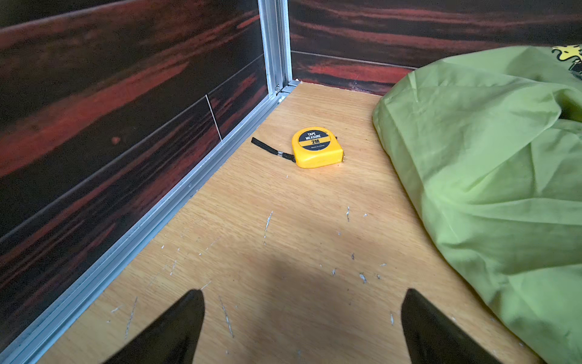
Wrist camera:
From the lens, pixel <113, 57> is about 20.3 centimetres away.
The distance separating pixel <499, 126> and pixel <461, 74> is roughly 8.9 centimetres.
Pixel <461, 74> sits 23.5 centimetres from the camera.
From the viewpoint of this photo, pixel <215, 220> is 22.1 centimetres away.
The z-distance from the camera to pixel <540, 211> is 15.7 centimetres.
